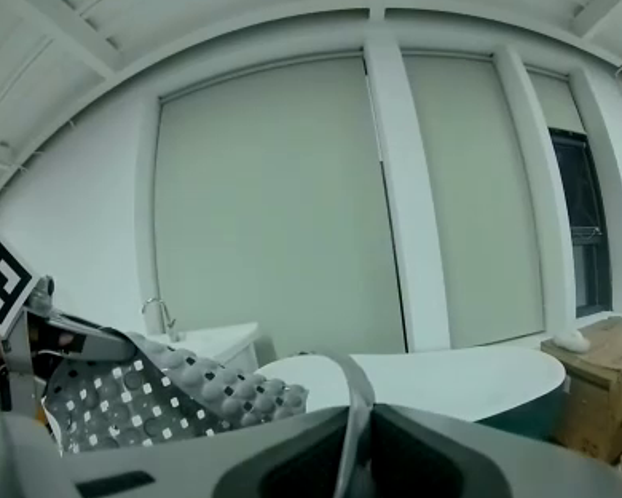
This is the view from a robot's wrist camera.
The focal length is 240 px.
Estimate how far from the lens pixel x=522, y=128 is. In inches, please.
About 48.6 inches.
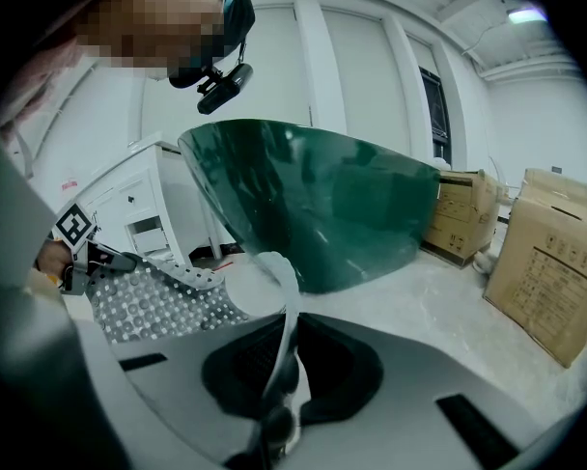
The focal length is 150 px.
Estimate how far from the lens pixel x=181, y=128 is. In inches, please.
About 35.4 inches.
